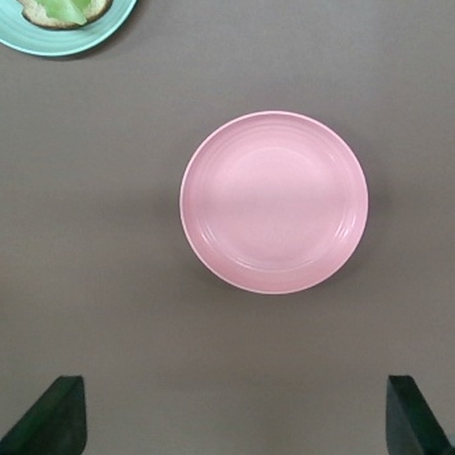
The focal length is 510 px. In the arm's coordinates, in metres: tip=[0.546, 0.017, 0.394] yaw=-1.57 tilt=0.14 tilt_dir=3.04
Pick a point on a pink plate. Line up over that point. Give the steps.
Pink plate: at (274, 189)
Going straight down, the gripper lands at: (264, 167)
Gap right in the picture ≈ 0.011 m
Gap up in the picture ≈ -0.025 m
Picture right, in the arm's axes = (cos(yaw), sin(yaw)) = (cos(-1.57), sin(-1.57)) = (0.001, -1.000)
Picture up, in the arm's axes = (-sin(yaw), cos(yaw)) = (1.000, 0.001)
Move = gap right × picture right + gap up × picture up = 0.011 × (0.001, -1.000) + (-0.025) × (1.000, 0.001) = (-0.025, -0.011) m
Goal = tip + move = (0.546, 0.017) + (-0.025, -0.011) = (0.521, 0.006) m
Length of the move = √((-0.025)² + (-0.011)²) = 0.027 m
Lined up before moving (within 0.02 m)? 0.027 ≥ 0.02, so no
